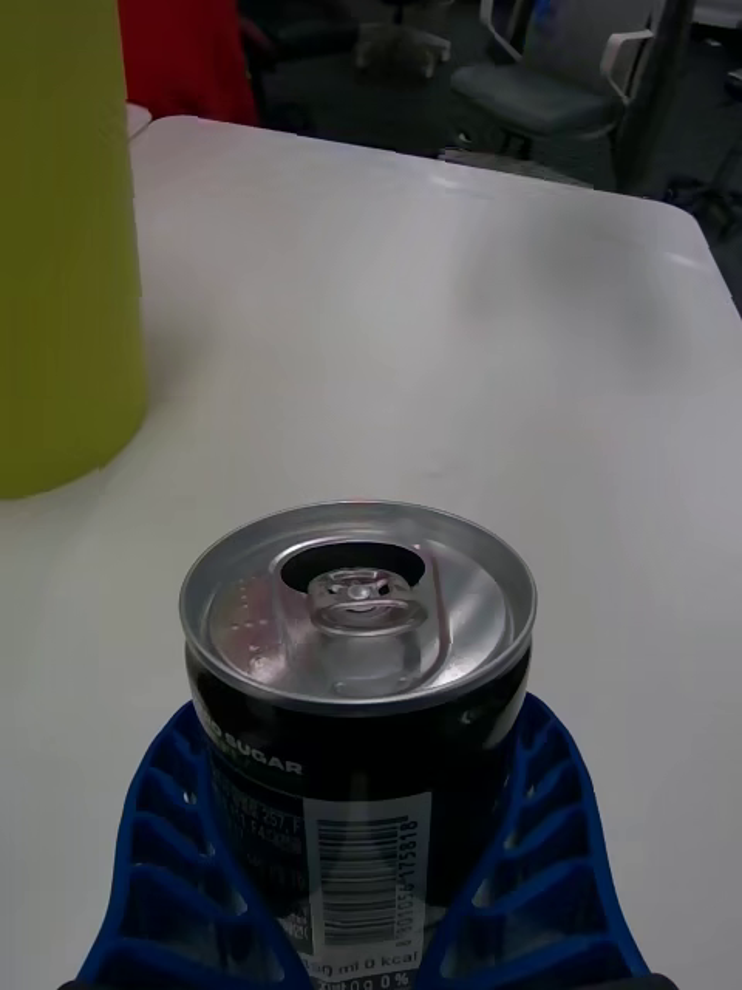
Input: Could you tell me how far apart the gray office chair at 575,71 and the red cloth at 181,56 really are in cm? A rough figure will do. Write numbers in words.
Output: Two hundred six centimetres
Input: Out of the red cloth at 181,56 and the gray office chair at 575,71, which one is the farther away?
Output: The gray office chair
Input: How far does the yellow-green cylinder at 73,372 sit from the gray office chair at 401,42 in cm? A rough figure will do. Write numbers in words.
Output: Three hundred eighty centimetres
